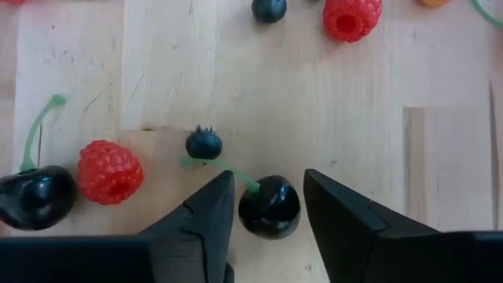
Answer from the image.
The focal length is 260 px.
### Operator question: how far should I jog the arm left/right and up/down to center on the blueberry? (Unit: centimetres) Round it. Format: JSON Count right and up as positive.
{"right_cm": -3, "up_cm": 2}

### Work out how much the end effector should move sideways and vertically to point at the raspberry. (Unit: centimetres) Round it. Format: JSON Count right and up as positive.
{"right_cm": -6, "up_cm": 1}

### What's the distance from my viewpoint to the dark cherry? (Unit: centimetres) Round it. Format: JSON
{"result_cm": 10}

